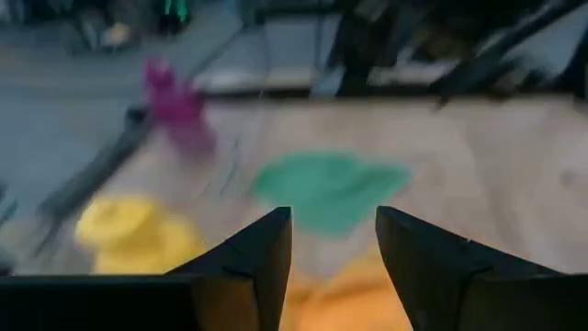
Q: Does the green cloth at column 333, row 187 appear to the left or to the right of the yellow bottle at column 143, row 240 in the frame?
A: right
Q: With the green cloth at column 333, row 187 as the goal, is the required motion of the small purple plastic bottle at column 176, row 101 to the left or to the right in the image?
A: right
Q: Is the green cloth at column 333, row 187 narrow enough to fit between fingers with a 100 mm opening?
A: No
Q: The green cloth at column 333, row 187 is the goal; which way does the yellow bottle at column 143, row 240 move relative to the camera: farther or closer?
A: farther
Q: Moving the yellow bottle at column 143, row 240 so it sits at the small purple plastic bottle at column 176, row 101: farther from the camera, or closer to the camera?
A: farther
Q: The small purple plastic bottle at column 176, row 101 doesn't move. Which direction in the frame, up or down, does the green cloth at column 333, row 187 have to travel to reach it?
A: up
